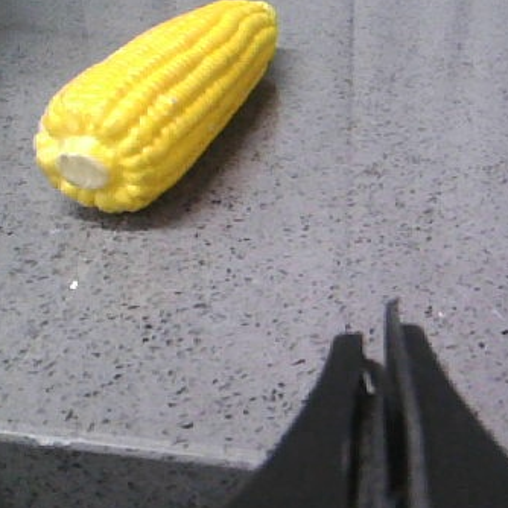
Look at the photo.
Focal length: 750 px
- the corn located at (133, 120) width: 5.0 cm.
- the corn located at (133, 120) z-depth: 25.1 cm.
